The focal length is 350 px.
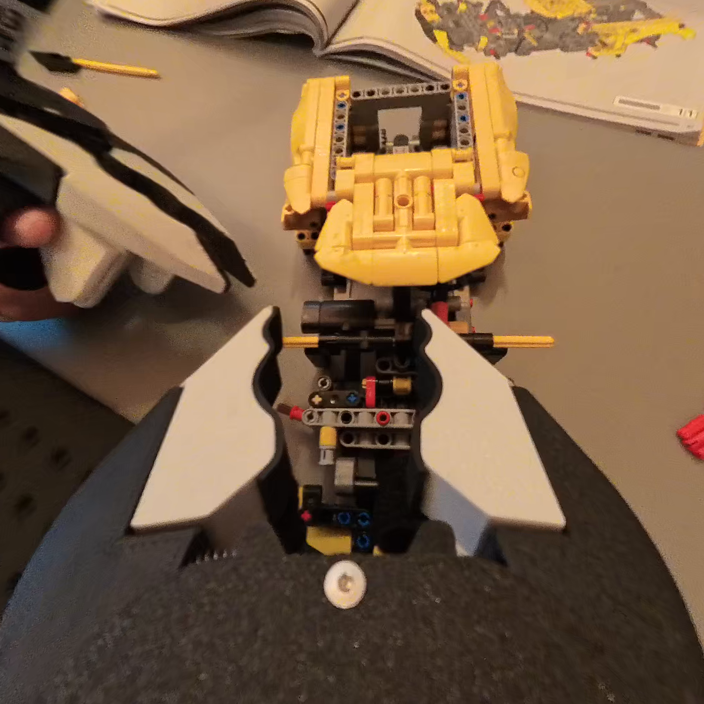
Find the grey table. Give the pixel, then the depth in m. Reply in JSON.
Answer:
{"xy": [609, 245], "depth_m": 0.192}

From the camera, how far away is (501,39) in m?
0.248

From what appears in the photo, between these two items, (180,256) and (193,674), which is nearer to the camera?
(193,674)

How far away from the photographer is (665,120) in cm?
21.1

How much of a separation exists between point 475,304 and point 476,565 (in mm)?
158

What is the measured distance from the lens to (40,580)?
0.054m

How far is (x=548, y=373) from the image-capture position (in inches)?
6.89

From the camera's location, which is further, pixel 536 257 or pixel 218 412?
pixel 536 257

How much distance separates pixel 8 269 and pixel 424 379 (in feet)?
0.591

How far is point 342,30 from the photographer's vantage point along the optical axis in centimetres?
25.9

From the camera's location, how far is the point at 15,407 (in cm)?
17.9

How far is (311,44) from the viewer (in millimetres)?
275

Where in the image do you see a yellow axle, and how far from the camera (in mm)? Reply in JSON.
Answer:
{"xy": [520, 340], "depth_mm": 145}

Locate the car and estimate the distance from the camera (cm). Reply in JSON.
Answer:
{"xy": [404, 182], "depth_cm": 13.9}

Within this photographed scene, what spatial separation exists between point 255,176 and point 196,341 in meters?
0.123

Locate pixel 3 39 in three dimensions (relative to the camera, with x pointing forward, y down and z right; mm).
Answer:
(158, -145, -162)

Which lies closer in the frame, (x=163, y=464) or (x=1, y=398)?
(x=163, y=464)

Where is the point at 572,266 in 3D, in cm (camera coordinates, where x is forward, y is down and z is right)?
(19.1, -4.8, 12.2)

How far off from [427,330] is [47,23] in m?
0.486

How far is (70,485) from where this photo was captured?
0.534ft
